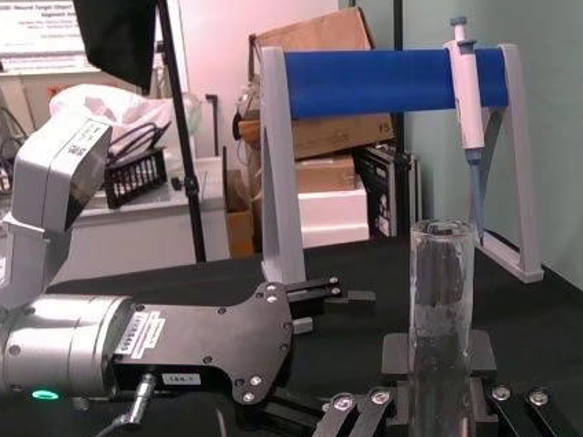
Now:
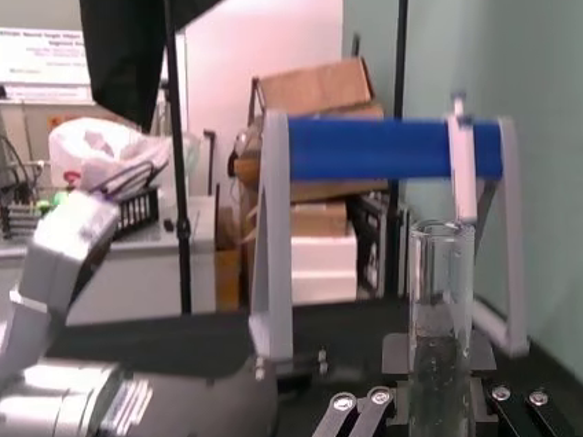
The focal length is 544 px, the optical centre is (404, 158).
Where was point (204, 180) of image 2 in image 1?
[210, 143]
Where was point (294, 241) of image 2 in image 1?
[303, 194]
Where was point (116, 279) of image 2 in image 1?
[129, 238]
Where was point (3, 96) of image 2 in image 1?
[0, 69]
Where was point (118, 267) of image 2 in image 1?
[131, 227]
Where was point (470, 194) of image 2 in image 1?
[477, 123]
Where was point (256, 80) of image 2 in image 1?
[253, 37]
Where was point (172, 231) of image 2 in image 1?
[180, 189]
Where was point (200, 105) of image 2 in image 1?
[199, 71]
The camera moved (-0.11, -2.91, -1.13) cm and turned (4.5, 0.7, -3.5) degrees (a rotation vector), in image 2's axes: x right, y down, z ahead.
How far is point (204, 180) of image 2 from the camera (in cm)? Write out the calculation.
Same point in image 1: (210, 143)
Lens distortion: small
Corrected for the turn = (210, 143) rotated by (-4.5, -0.7, 3.5) degrees = (202, 174)
Shift in y = 174 - 180 = -6 px, too small to triangulate
Depth ≈ 263.7 cm
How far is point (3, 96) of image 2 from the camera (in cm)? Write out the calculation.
Same point in image 1: (0, 69)
Lens distortion: small
Corrected for the turn = (0, 69) rotated by (-4.5, -0.7, 3.5) degrees = (-1, 87)
Shift in y = 87 - 96 = -9 px, too small to triangulate
Depth ≈ 158.9 cm
